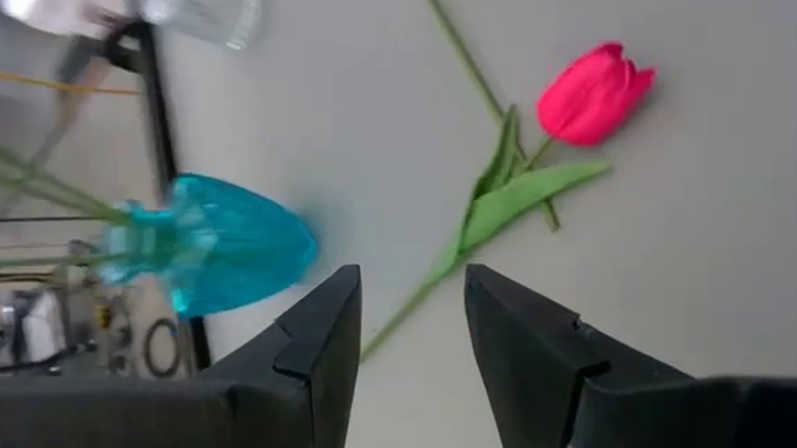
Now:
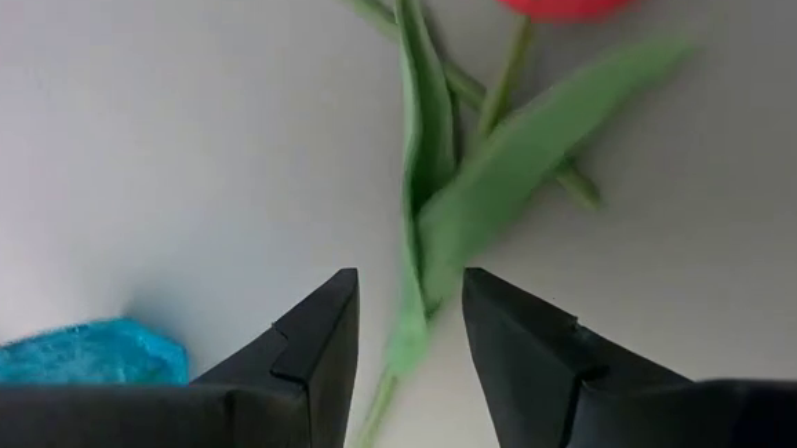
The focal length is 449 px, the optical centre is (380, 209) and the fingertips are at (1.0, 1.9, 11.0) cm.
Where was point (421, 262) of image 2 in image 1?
[467, 222]
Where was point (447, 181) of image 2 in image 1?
[495, 189]
